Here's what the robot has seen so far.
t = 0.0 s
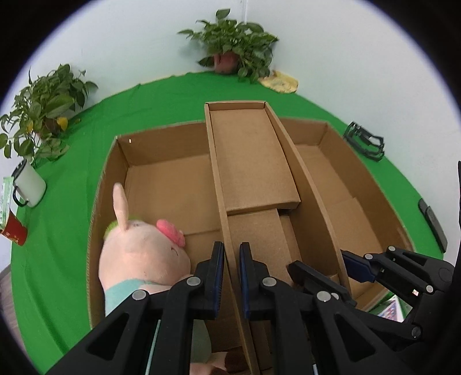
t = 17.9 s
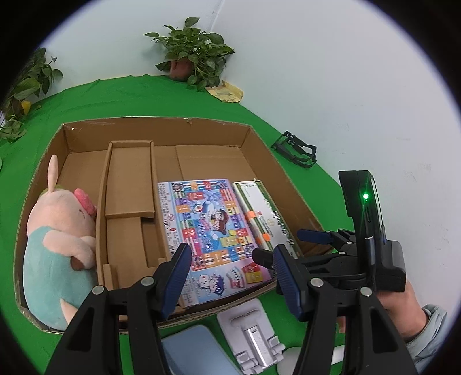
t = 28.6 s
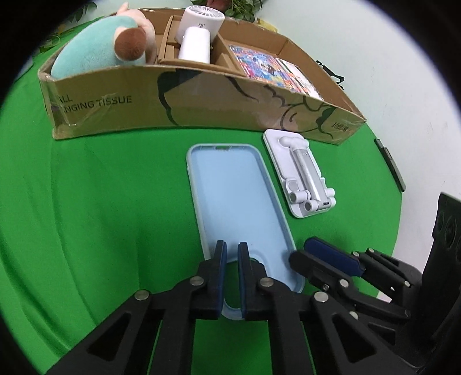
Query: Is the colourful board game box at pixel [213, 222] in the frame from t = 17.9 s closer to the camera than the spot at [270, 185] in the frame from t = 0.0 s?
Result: no
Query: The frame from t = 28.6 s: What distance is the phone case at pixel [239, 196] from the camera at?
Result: approx. 154 mm
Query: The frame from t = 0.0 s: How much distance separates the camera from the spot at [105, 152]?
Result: approx. 339 mm
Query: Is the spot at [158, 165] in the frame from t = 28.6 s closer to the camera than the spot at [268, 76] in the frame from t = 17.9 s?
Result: yes
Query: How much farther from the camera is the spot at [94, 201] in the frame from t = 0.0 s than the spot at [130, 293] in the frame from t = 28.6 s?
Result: 159 mm
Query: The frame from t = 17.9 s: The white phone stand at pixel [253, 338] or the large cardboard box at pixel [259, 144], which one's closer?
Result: the white phone stand
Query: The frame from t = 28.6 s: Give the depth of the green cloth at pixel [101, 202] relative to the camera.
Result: approx. 111 mm
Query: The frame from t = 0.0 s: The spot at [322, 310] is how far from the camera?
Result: approx. 51 mm
